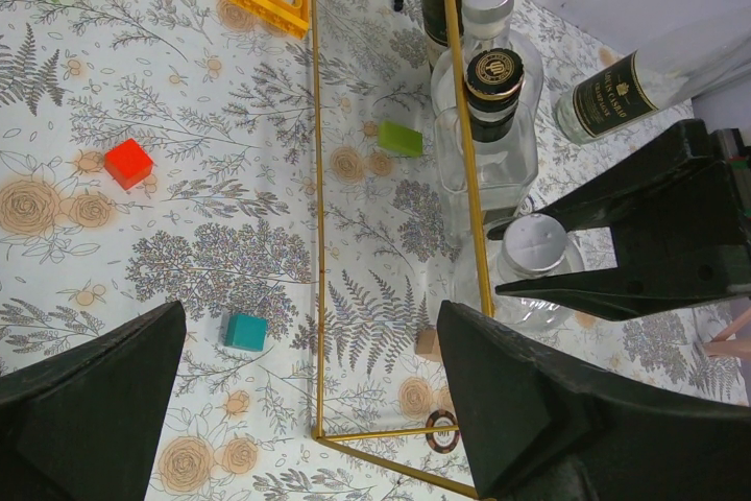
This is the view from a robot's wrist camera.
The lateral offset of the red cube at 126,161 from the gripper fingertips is 14.2 centimeters to the left.
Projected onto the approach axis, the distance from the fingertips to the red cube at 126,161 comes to 18.8 centimeters.
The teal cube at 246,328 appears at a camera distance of 34.7 centimeters.
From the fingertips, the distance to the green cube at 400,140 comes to 37.5 centimeters.
